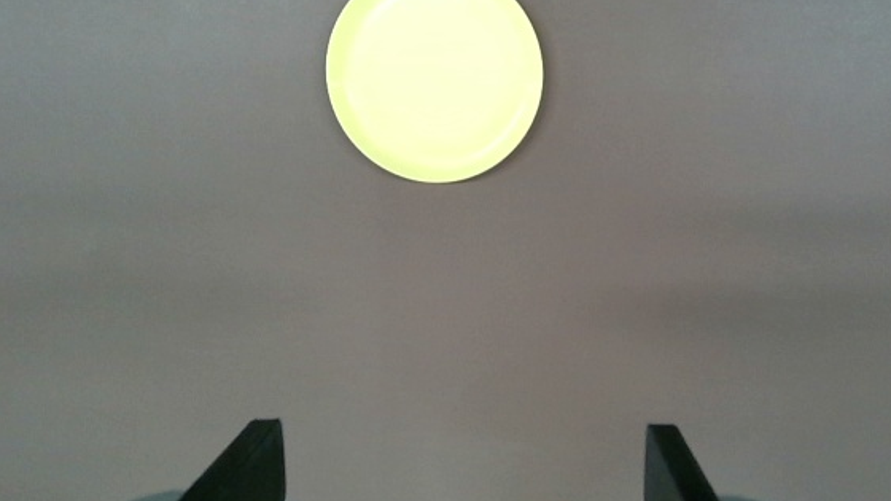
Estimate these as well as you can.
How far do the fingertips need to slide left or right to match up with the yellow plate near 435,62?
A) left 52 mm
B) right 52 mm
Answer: A) left 52 mm
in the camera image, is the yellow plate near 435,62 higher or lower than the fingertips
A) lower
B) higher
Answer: B) higher
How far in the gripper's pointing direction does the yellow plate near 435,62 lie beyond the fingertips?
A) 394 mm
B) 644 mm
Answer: A) 394 mm
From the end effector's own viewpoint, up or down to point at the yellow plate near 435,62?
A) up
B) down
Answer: A) up
